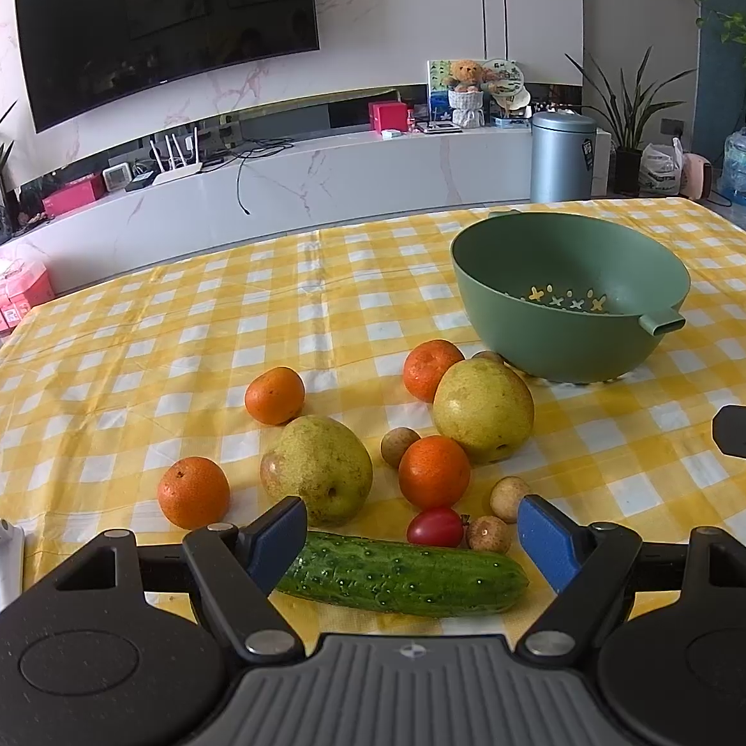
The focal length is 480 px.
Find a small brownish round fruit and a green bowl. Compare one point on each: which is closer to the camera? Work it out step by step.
Small brownish round fruit: pixel (397, 441), depth ≈ 29.6 cm
Green bowl: pixel (617, 294), depth ≈ 42.5 cm
Compare the depths: 29.6 < 42.5
Closer to the camera: small brownish round fruit
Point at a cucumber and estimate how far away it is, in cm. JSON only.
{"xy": [386, 577], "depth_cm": 21.1}
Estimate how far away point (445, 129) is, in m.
1.682
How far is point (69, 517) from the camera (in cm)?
27.5
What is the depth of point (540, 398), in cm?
34.8
